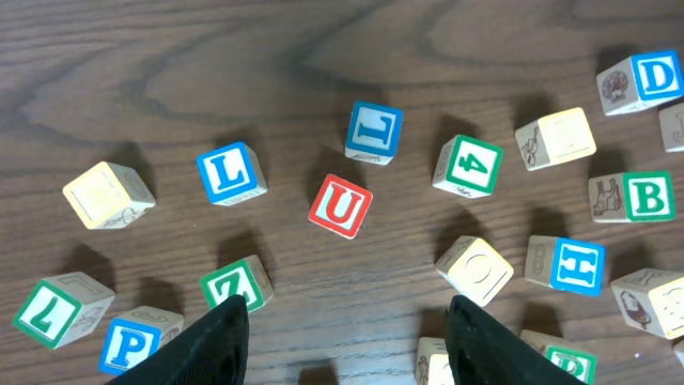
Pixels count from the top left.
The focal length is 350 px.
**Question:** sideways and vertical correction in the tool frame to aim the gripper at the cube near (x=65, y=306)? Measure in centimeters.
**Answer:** You'd move 15.8 cm to the left and 7.2 cm down.

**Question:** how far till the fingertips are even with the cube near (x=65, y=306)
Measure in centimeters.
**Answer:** About 7.6 cm along the axis.

